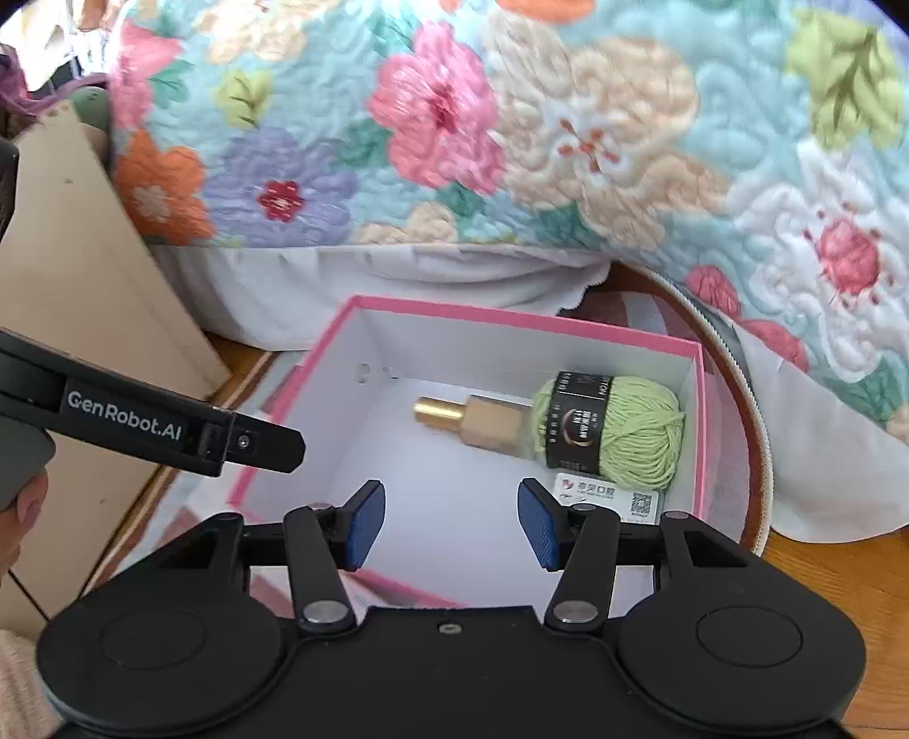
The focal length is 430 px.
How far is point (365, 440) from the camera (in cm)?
38.5
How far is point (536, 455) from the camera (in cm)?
33.5
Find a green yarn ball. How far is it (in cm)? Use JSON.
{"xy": [642, 427], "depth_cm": 26.1}
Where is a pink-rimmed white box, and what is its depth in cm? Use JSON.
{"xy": [449, 542], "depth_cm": 31.1}
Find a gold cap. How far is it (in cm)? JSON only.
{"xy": [440, 414], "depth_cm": 35.9}
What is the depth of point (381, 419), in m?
0.395
